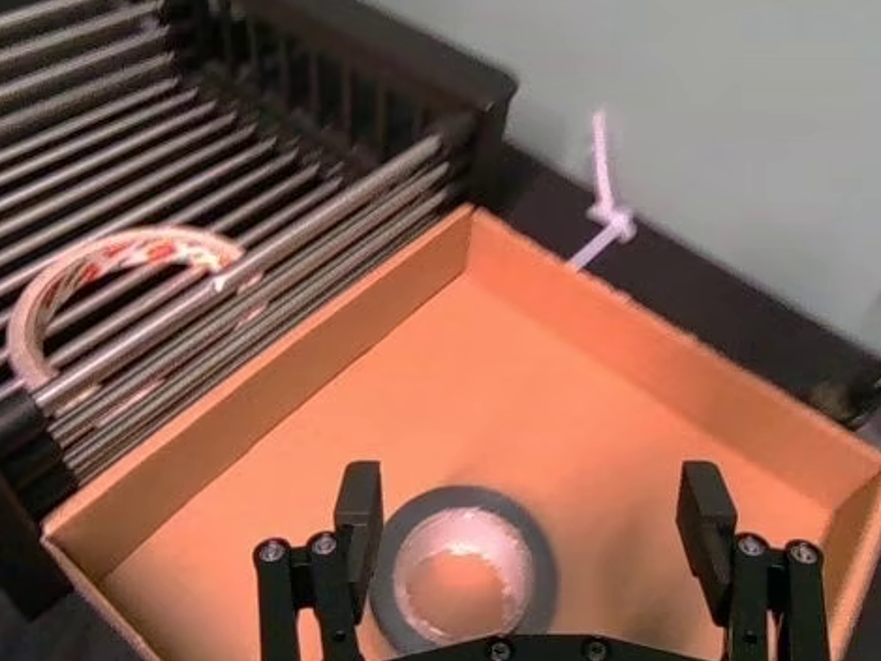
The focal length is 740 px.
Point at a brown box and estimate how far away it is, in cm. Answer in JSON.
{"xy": [478, 363], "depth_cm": 31.6}
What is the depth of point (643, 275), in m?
0.368
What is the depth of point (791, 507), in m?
0.285
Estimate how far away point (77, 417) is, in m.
0.206
